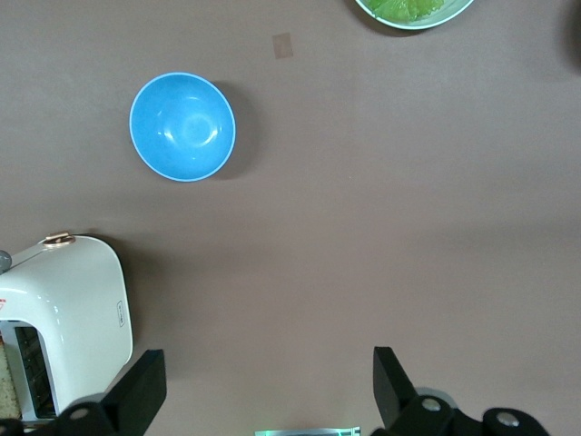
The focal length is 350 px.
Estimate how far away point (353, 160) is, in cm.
51.2
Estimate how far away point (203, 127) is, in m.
0.495
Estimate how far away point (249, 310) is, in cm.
58.0
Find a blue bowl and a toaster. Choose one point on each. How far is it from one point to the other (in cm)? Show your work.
Blue bowl: at (182, 124), depth: about 49.4 cm
Toaster: at (65, 322), depth: about 41.6 cm
Offset across the image: about 28.2 cm
Depth offset = 49.4 - 41.6 = 7.8 cm
Straight-line distance = sqrt(offset across the image^2 + depth offset^2) = sqrt(28.2^2 + 7.8^2) = 29.3 cm
